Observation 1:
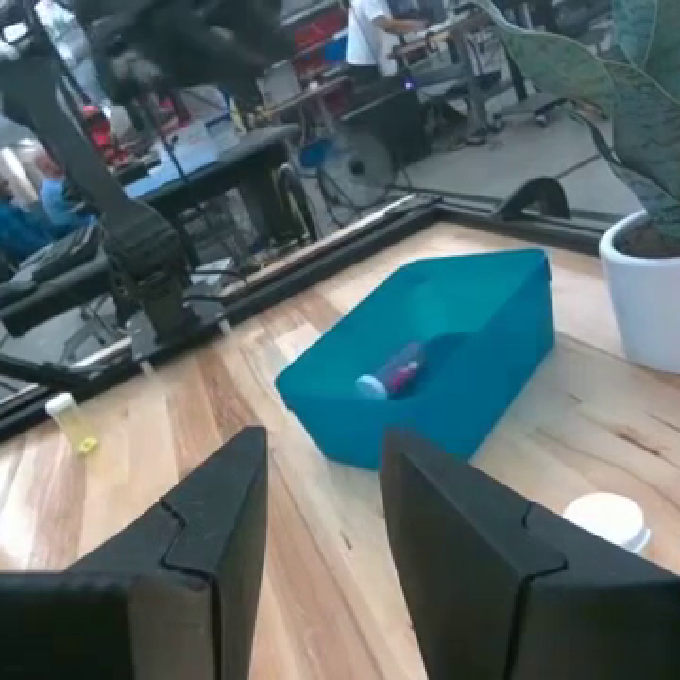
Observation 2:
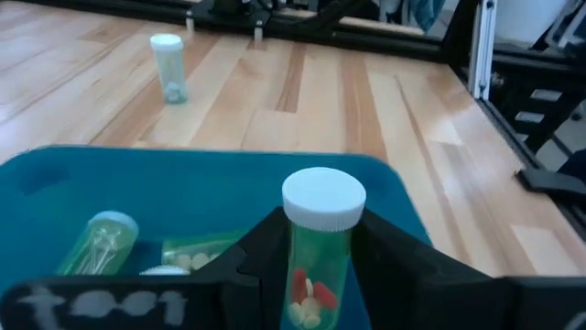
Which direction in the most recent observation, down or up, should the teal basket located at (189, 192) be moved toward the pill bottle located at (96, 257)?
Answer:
down
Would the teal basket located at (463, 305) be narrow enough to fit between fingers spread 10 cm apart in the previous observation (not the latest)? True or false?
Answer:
false
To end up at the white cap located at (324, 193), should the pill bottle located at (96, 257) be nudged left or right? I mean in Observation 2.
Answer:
right
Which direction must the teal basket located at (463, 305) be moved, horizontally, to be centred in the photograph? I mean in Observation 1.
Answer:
left
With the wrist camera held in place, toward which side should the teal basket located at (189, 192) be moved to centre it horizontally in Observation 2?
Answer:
right
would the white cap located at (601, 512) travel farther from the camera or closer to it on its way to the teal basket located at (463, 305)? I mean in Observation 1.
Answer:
farther
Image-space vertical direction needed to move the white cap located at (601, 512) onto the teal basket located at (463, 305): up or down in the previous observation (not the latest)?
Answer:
up
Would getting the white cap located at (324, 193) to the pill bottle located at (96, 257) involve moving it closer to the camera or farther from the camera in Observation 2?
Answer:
farther
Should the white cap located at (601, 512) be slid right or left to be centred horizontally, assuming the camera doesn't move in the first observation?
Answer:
left
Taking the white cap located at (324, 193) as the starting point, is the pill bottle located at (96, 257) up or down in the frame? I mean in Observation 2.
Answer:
down
